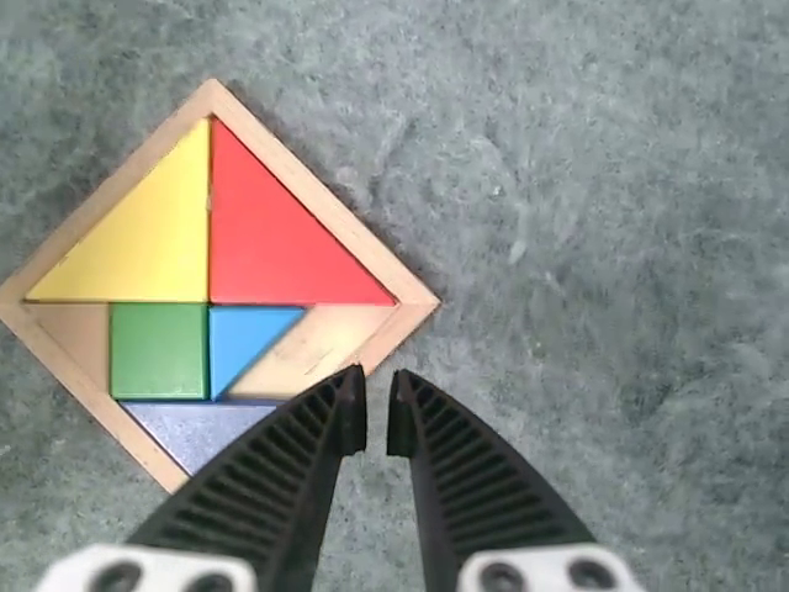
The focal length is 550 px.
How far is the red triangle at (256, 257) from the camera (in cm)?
20.2
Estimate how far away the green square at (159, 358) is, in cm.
20.1
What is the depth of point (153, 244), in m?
0.206
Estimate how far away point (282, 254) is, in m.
0.206
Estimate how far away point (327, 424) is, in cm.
10.8
